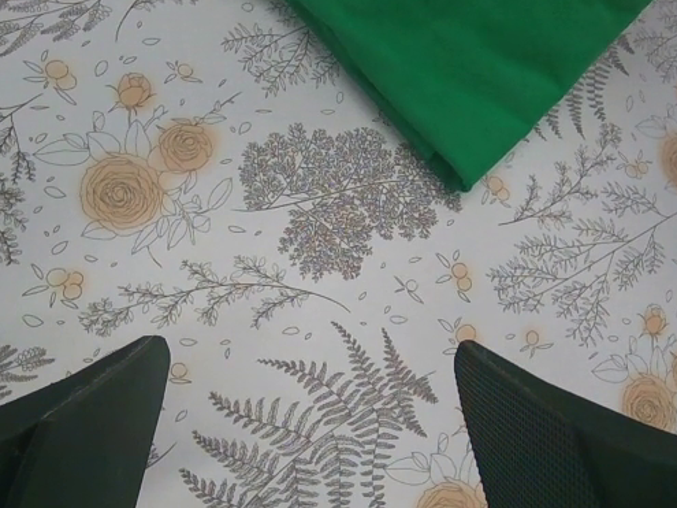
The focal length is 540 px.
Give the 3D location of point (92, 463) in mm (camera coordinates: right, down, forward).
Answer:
(-47, 40, 97)

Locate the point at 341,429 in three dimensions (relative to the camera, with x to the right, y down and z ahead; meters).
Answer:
(0.001, 0.089, 0.268)

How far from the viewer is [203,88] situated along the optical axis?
0.949 ft

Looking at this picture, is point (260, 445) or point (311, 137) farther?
point (311, 137)

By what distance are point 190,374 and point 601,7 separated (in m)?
0.312

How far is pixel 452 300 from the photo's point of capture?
303 mm

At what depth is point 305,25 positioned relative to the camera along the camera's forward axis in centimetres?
31.4

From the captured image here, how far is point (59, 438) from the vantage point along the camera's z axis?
0.084 meters

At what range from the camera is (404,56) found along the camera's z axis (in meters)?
0.304

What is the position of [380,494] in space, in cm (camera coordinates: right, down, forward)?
(2.2, 12.2, 26.6)

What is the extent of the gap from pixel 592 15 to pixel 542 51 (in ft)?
0.126

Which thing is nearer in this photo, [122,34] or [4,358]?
[4,358]

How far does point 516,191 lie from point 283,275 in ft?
0.508

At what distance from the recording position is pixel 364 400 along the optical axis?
0.275m

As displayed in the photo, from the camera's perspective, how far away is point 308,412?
0.265 meters

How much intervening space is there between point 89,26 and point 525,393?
0.283 m

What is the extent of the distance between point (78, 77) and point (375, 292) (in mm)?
189

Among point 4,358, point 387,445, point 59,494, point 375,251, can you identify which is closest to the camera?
point 59,494

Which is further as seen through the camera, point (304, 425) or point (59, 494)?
point (304, 425)

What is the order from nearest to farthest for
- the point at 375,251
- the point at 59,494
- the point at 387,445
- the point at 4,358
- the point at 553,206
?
the point at 59,494, the point at 4,358, the point at 387,445, the point at 375,251, the point at 553,206

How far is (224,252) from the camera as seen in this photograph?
0.272 m

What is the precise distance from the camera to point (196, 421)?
0.815ft

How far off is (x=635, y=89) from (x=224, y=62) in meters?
0.279
